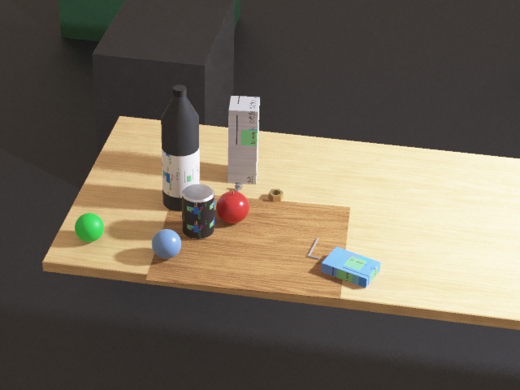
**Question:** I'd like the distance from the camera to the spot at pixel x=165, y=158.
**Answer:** roughly 9.3 feet

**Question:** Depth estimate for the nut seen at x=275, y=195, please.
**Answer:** roughly 9.6 feet

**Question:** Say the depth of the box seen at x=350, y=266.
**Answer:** roughly 8.8 feet

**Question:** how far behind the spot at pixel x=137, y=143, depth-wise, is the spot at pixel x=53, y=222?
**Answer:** roughly 4.2 feet

